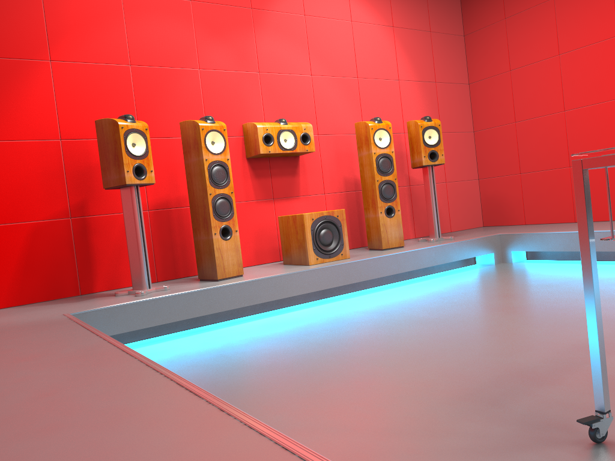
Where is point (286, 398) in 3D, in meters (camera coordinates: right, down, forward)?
(-0.07, 0.57, 1.82)

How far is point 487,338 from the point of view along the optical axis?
227 centimetres

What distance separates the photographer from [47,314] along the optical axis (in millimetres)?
2710

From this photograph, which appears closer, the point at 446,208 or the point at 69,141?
the point at 69,141

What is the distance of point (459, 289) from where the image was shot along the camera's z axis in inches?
139

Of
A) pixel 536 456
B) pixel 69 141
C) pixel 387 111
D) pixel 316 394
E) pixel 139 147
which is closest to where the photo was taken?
pixel 536 456

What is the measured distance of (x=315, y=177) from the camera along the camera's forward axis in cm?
445

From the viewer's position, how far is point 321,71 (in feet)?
14.8

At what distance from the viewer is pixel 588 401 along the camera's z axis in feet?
4.95

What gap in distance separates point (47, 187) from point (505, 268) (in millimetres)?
3344

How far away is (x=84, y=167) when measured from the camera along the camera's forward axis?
11.3ft

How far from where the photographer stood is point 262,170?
164 inches

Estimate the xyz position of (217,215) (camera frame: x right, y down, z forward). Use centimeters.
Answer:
(-57, -10, 336)

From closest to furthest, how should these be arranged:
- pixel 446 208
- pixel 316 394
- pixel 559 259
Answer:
pixel 316 394 < pixel 559 259 < pixel 446 208

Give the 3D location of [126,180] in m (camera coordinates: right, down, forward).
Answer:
(-1.03, -0.28, 3.03)

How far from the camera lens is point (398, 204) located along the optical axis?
4.23 m

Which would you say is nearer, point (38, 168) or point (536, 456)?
point (536, 456)

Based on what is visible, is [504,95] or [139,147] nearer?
[139,147]

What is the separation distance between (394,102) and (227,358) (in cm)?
332

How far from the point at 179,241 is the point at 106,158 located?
88 cm

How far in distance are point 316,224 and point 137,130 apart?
1327 millimetres

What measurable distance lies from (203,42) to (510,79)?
299 cm

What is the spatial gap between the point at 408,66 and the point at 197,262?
2.93 m
